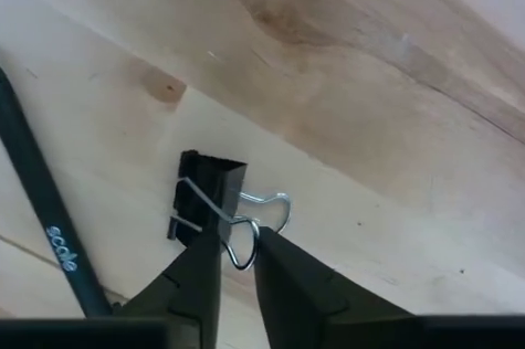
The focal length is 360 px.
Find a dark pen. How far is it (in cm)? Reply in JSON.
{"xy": [33, 198], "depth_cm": 12.4}
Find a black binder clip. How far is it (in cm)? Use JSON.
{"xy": [211, 196], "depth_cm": 11.5}
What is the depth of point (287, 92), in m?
0.11
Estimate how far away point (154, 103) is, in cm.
11.6
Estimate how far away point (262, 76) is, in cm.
11.0
